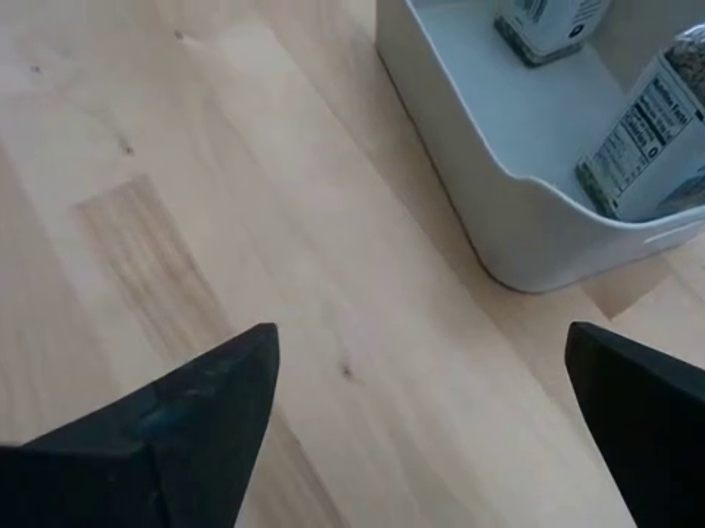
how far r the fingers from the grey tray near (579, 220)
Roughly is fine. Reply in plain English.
The grey tray near (579, 220) is located 6 cm from the end effector's fingertips.

